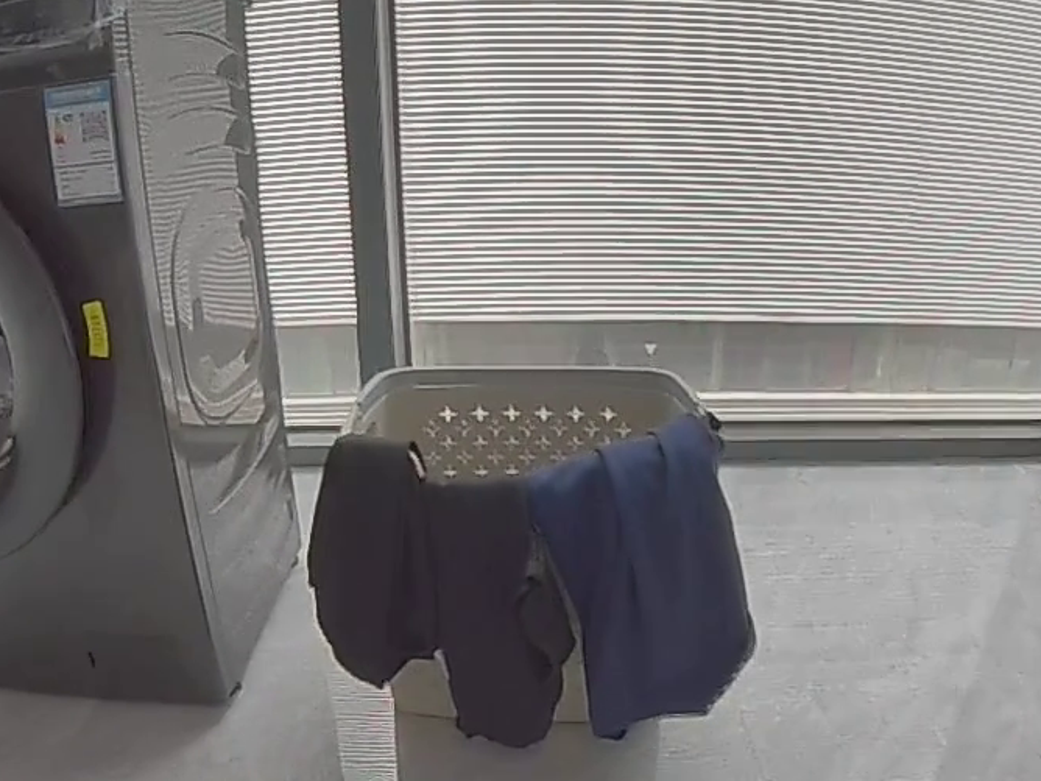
- the blue garment at (631, 523) est. width (millimeters): 168
- the black garment at (413, 563) observed depth (millimeters): 781
- Euclidean distance the black garment at (413, 563) to the blue garment at (631, 523) (millimeters): 212
- further back: the laundry basket or the blue garment at (631, 523): laundry basket
